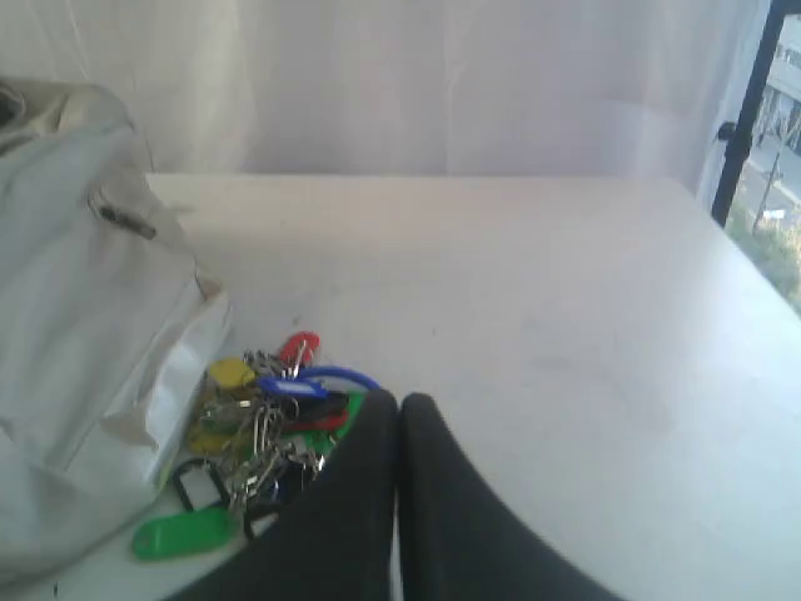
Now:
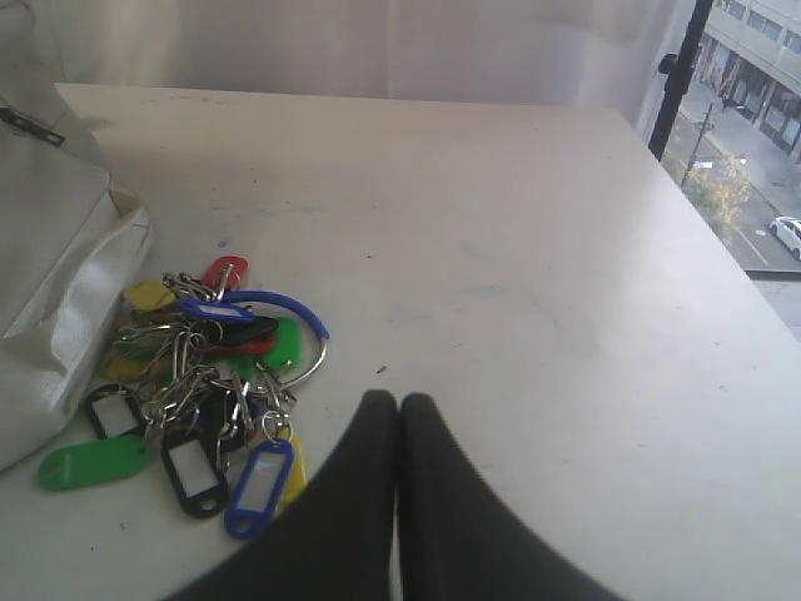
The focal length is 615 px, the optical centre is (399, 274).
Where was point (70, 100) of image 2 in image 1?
[158, 191]
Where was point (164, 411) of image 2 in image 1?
[246, 486]
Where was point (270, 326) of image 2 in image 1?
[342, 401]
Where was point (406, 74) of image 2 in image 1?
[463, 151]
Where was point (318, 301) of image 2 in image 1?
[386, 375]
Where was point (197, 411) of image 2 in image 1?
[276, 485]
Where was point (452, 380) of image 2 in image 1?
[519, 455]
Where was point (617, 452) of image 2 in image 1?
[693, 533]
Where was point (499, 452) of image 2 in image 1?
[571, 531]
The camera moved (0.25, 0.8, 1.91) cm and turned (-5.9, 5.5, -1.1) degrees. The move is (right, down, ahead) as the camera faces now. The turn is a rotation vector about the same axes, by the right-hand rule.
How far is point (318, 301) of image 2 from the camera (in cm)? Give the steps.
In image 1: (386, 375)
Lens distortion: small
Corrected for the turn = (386, 375) rotated by (5.9, -5.5, 1.1) degrees = (326, 310)
Disparity in y = 310 - 301 = 9 px, too small to triangulate
Depth ≈ 40.5 cm
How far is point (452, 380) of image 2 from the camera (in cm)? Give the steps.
In image 1: (519, 455)
Lens distortion: small
Corrected for the turn = (519, 455) rotated by (5.9, -5.5, 1.1) degrees = (454, 388)
Disparity in y = 388 - 380 = 8 px, too small to triangulate
Depth ≈ 35.2 cm
